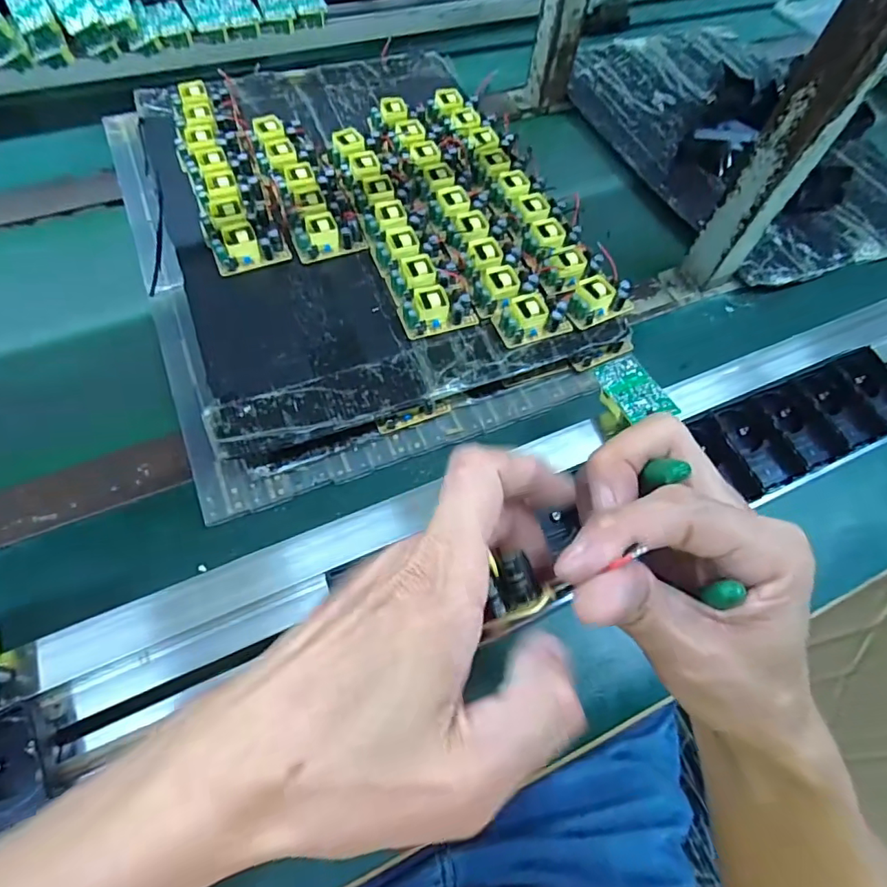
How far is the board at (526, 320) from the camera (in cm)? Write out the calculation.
Edges: (498, 335), (565, 315)
Real size: about 6.0 cm
Size in the image = sqrt((565 - 498)^2 + (335 - 315)^2) = 70 px
Focal length: about 520 px
Distance from the camera = focal length * real size / size in the image = 520 * 6.0 / 70 = 44.6 cm
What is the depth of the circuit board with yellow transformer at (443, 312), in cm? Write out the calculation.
Edges: (399, 318), (470, 300)
Real size: about 6.3 cm
Size in the image = sqrt((470 - 399)^2 + (318 - 300)^2) = 73 px
Distance from the camera = focal length * real size / size in the image = 520 * 6.3 / 73 = 44.9 cm
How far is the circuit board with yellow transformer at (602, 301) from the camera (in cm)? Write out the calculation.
Edges: (568, 303), (630, 303)
Real size: about 5.5 cm
Size in the image = 630 - 568 = 62 px
Distance from the camera = focal length * real size / size in the image = 520 * 5.5 / 62 = 46.1 cm
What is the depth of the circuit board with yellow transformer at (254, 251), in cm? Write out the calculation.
Edges: (214, 255), (282, 236)
Real size: about 6.3 cm
Size in the image = sqrt((282 - 214)^2 + (255 - 236)^2) = 71 px
Distance from the camera = focal length * real size / size in the image = 520 * 6.3 / 71 = 46.1 cm
